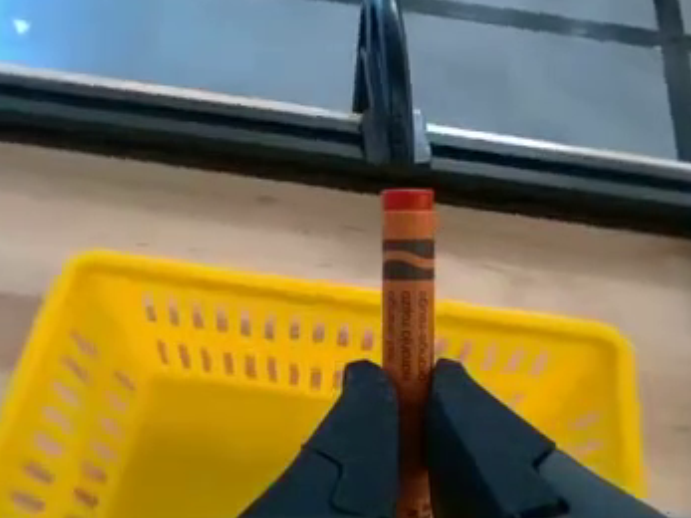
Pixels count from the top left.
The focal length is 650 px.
Q1. What's the z-distance of the orange crayon at pixel column 407, row 283 from the camera? Reply in plain English.
A1. Roughly 9.9 cm from the viewpoint.

Q2. For this image, determine the depth of the yellow tray at pixel column 110, row 403. Reply in plain English.
A2. The yellow tray at pixel column 110, row 403 sits about 19.1 cm away.

Q3. Let me know the depth of point column 192, row 433. Reply in plain English.
A3. I'd say 20.3 cm.

Q4. camera to point column 600, row 104 distance pls
Reply in plain English.
A4. Close to 156.5 cm.

Q5. What's the camera depth reading for point column 16, row 76? Reply in plain English.
A5. That's 26.6 cm.

Q6. whether point column 279, row 154 is farther from the viewer than point column 680, row 431
A6. yes

Q7. What distance separates point column 644, row 333 from the camera? Reply in plain English.
A7. The camera is 23.6 cm from point column 644, row 333.

Q8. What distance separates point column 339, row 275 from the camera? Reply in plain English.
A8. Close to 24.2 cm.

